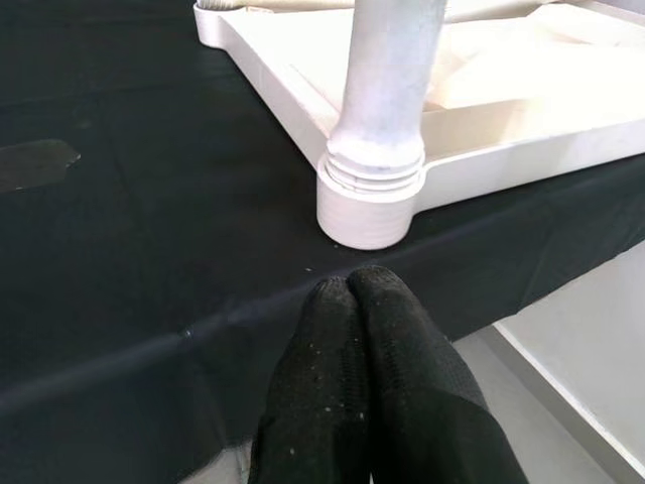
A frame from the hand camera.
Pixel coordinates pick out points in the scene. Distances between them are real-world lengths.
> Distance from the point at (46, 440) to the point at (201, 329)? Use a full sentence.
The distance of the point at (201, 329) from the point at (46, 440) is about 8.1 cm.
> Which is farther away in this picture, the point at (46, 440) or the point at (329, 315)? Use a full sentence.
Depth comparison of the point at (46, 440) and the point at (329, 315): the farther is the point at (46, 440).
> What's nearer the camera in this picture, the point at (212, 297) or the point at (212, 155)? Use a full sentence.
Of the point at (212, 297) and the point at (212, 155), the camera is closer to the point at (212, 297).
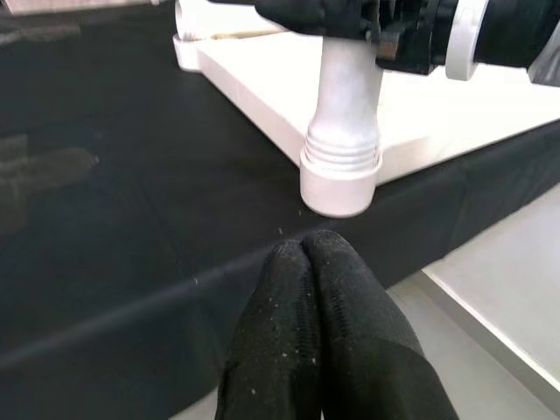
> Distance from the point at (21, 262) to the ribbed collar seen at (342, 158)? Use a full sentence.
The distance of the ribbed collar seen at (342, 158) from the point at (21, 262) is about 21.8 cm.
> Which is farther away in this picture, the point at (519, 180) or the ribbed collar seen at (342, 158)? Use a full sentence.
Depth comparison of the point at (519, 180) and the ribbed collar seen at (342, 158): the farther is the point at (519, 180).
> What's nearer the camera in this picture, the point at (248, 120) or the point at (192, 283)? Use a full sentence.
Of the point at (248, 120) and the point at (192, 283), the camera is closer to the point at (192, 283).
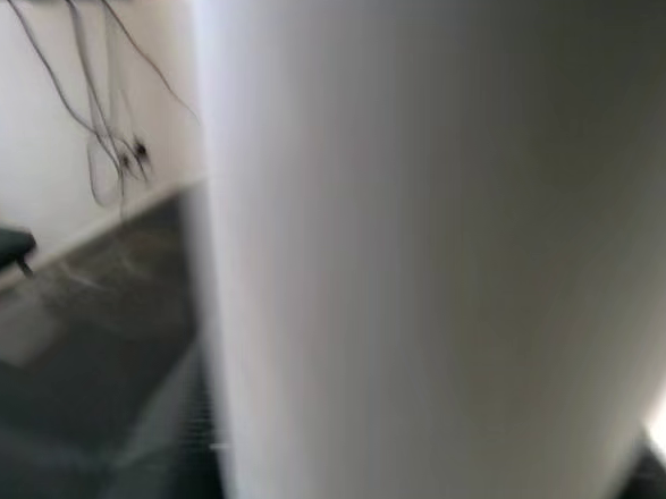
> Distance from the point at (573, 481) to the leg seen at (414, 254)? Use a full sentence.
The distance of the leg seen at (414, 254) from the point at (573, 481) is about 4.2 cm.
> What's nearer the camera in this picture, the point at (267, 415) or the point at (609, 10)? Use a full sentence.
Of the point at (267, 415) and the point at (609, 10), the camera is closer to the point at (609, 10).
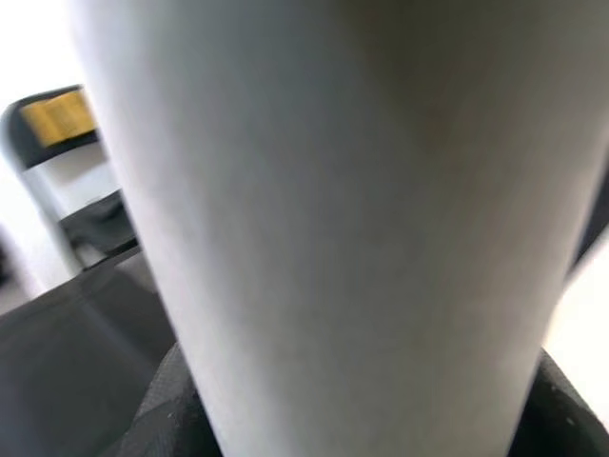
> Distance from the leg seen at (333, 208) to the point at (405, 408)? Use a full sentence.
The distance of the point at (405, 408) from the leg seen at (333, 208) is about 3.6 cm.
